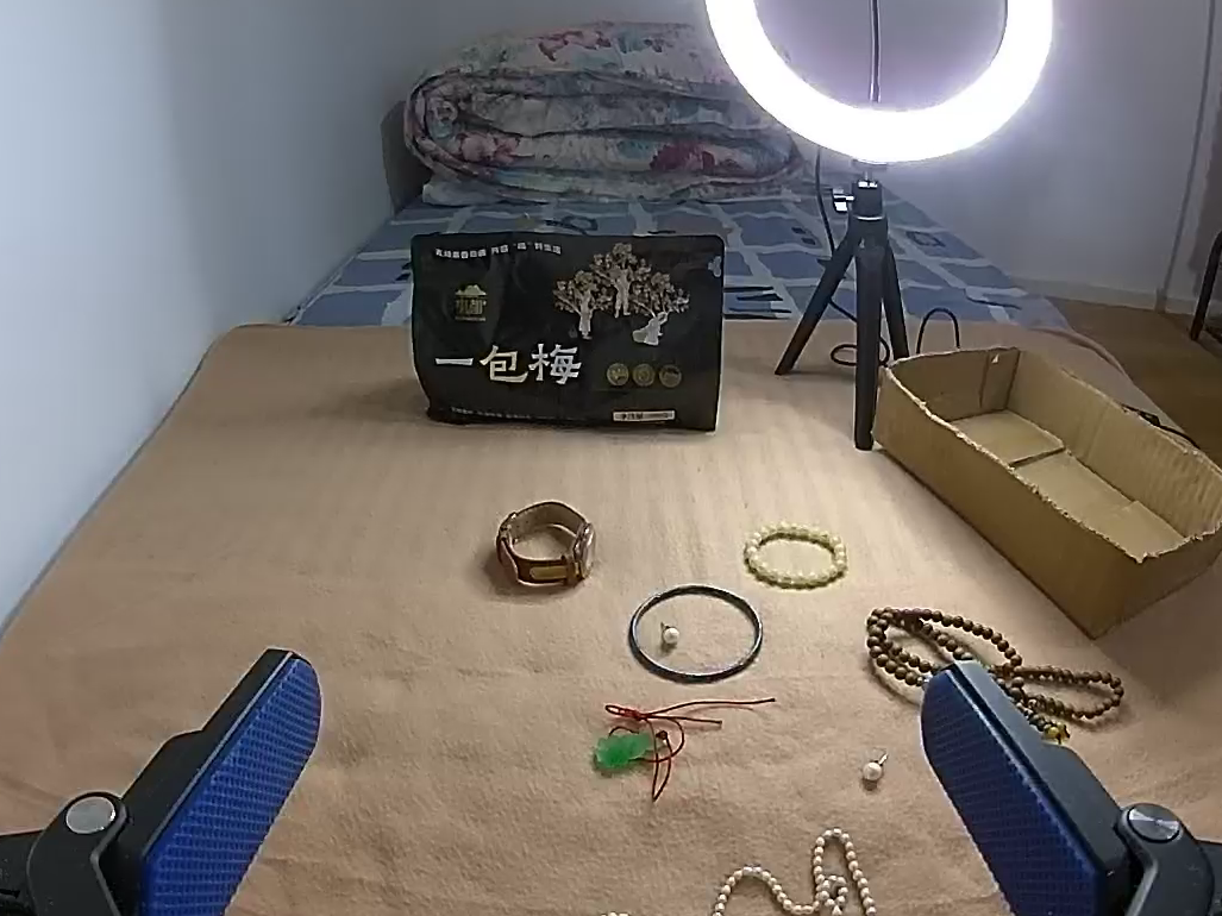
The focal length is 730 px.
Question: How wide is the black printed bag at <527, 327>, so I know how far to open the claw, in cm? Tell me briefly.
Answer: The black printed bag at <527, 327> is roughly 14.3 centimeters across.

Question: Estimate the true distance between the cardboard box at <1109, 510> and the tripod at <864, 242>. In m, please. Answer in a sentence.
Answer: The actual distance between the cardboard box at <1109, 510> and the tripod at <864, 242> is close to 0.282 meters.

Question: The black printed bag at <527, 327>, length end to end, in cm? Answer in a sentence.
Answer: The longest visible dimension of the black printed bag at <527, 327> is 23.5 centimeters.

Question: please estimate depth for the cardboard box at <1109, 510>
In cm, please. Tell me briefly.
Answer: The cardboard box at <1109, 510> sits 45.6 centimeters from the camera.

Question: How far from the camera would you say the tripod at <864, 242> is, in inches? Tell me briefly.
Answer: The tripod at <864, 242> sits 21.0 inches from the camera.

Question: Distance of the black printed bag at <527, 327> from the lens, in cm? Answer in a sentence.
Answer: The black printed bag at <527, 327> lies at roughly 54.5 centimeters from the camera.

